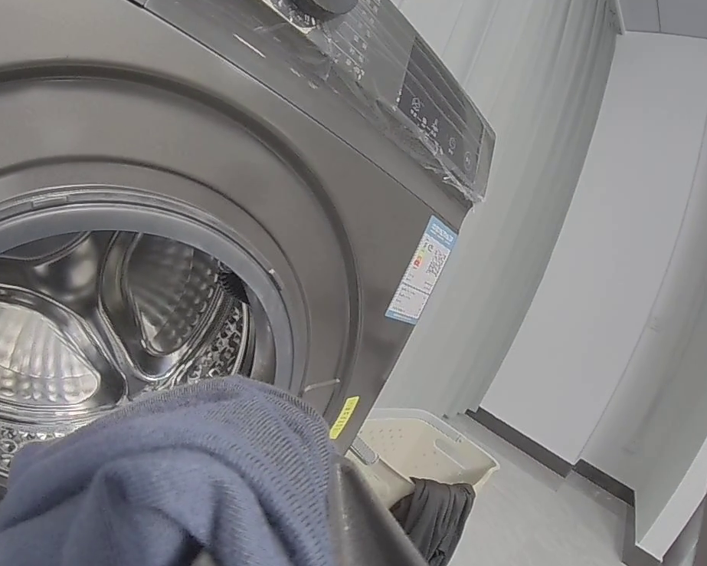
From where the picture was taken, pixel (171, 325) is about 0.58 metres away.
The z-distance from the camera to pixel (568, 48) is 1.66 metres.
Of pixel (286, 145) and pixel (610, 235), the one sitting further away is pixel (610, 235).
Looking through the camera, pixel (616, 517) is about 1.74 metres away.
The distance from the camera to pixel (465, 135) is 0.38 metres.
